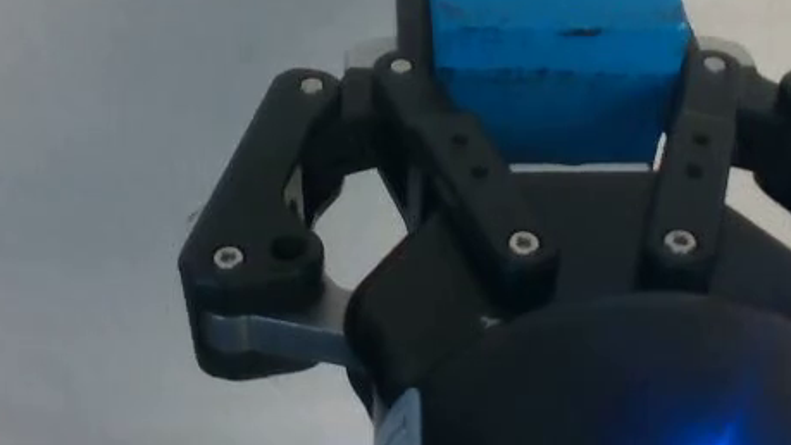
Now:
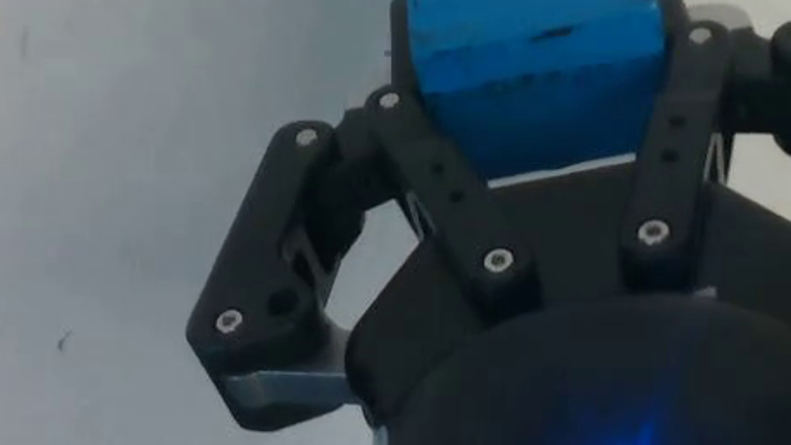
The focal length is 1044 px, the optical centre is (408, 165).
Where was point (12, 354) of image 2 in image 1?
[138, 217]
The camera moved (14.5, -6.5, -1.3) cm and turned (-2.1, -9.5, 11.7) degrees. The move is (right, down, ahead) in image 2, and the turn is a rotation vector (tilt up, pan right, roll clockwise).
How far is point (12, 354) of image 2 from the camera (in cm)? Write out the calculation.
Same point in image 1: (138, 217)
Lens distortion: small
With the camera's turn undone = (138, 217) rotated by (2.1, 9.5, -11.7) degrees = (328, 213)
Parallax in x = 328 - 12 = 316 px
Pixels from centre = 328 - 408 = -80 px
Depth = (focal length · move right - pixels from centre · move ahead) / parallax = (1044 · 14.5 - (-80) · (-1.3)) / 316 = (15138 - 104) / 316 = 15034 / 316 = 47.6 cm
